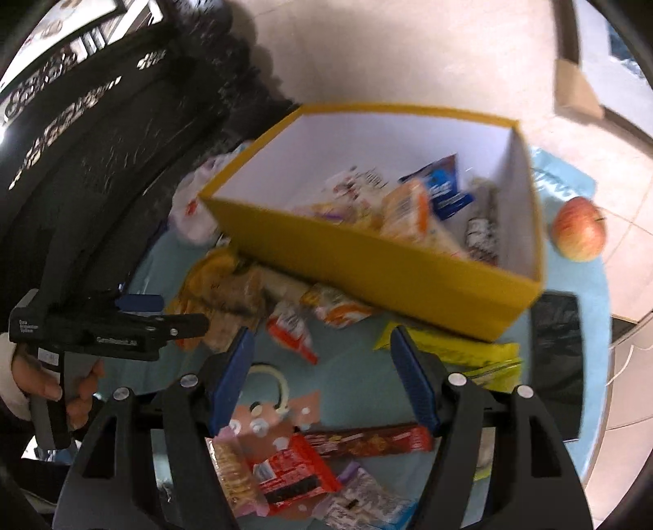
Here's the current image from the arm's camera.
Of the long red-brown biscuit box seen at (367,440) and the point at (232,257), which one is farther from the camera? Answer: The point at (232,257)
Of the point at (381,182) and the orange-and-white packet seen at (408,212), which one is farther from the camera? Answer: The point at (381,182)
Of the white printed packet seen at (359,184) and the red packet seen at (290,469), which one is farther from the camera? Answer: The white printed packet
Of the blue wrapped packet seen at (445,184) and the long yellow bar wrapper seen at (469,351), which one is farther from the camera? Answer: The blue wrapped packet
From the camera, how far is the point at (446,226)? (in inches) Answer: Approximately 10.1 in
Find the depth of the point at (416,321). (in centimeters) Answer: Approximately 22.0 cm
